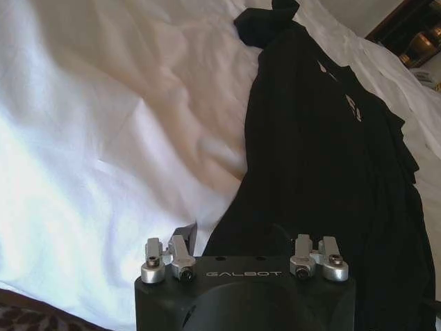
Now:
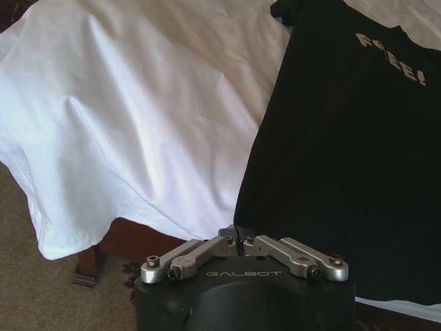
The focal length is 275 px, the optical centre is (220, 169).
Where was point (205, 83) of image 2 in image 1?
[114, 111]
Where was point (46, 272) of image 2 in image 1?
out of view
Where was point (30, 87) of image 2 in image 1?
out of view
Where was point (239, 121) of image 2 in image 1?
[159, 171]
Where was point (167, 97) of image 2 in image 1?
[42, 127]
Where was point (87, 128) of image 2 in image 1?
out of view
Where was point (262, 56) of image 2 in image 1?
[207, 81]
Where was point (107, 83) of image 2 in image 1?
out of view
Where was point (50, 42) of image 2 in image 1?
out of view
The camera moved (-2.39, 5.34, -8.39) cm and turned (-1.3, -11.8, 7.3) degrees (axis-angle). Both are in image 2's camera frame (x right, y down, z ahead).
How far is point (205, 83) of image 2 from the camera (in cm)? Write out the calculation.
Same point in image 1: (114, 111)
Lens distortion: small
Corrected for the turn = (114, 111) rotated by (1.3, 11.8, -7.3) degrees = (168, 118)
Parallax in x = 168 - 205 = -37 px
Pixels from centre = 168 - 220 = -52 px
Depth = (focal length * move right - pixels from centre * move ahead) / parallax = (275 * (-2.39) - (-52) * (-8.39)) / (-37) = (-657.25 - 436.28) / (-37) = -1093.53 / (-37) = 29.6 cm
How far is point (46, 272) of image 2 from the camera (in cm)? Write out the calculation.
Same point in image 1: out of view, so can't triangulate
Depth by eye ≈ 74.6 cm
